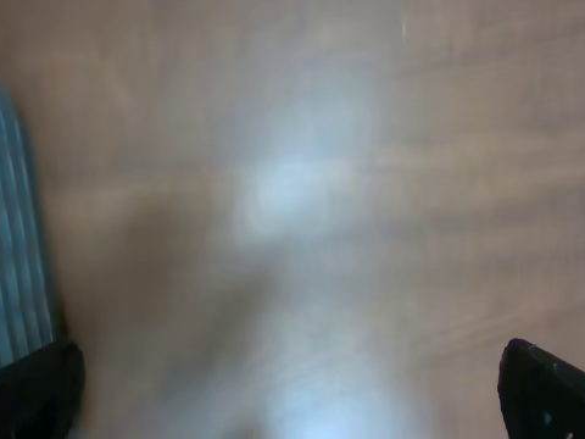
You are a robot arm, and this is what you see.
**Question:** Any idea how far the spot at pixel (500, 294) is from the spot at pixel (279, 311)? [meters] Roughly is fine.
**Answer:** 0.22m.

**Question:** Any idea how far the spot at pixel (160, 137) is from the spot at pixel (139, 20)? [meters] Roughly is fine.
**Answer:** 0.10m.

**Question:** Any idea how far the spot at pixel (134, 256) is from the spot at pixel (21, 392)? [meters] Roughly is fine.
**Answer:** 0.29m.

